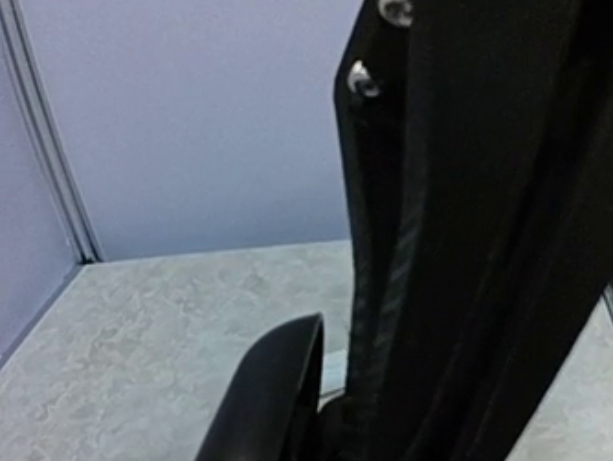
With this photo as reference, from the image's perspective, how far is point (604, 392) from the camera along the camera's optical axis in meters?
0.477

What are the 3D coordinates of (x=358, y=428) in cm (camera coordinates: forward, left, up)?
(7.1, -0.6, -2.3)

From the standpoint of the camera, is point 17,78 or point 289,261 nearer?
point 289,261

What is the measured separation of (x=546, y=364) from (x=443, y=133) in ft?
0.091

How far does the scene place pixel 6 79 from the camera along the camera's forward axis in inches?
32.50

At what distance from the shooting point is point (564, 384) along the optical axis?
19.63 inches

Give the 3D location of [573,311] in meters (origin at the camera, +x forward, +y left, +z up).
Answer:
(0.063, -0.029, -0.008)

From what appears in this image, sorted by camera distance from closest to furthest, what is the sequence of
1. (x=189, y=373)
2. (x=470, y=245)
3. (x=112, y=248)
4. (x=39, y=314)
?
(x=470, y=245) → (x=189, y=373) → (x=39, y=314) → (x=112, y=248)

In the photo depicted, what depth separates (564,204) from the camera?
0.060m

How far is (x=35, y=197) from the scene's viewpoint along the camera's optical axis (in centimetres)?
87.7

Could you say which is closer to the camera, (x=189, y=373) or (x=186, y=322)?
(x=189, y=373)

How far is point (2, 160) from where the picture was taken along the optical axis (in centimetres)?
80.9

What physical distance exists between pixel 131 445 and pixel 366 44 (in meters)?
0.526

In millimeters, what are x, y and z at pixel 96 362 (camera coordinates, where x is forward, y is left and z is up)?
(675, 241, -146)

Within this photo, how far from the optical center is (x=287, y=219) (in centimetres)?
88.7

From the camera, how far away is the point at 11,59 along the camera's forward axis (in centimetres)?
82.9

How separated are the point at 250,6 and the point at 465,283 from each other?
76.1 cm

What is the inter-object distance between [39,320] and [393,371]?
822 mm

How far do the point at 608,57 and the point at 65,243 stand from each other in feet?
3.198

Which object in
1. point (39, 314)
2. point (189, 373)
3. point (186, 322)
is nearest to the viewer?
point (189, 373)

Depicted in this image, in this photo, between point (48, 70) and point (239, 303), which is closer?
point (239, 303)

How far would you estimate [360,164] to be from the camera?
100 mm

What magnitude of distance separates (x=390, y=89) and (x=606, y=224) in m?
0.052
